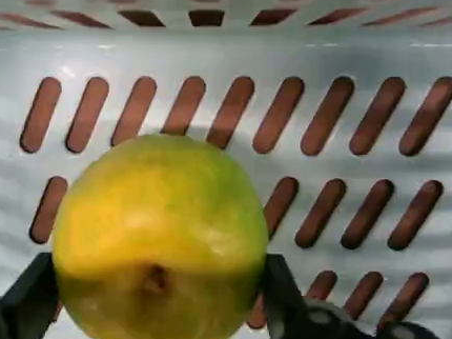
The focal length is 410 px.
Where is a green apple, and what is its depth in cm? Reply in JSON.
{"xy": [160, 244], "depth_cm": 12.0}
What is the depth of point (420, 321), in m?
0.202
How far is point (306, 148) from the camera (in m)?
0.186
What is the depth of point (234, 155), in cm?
18.9
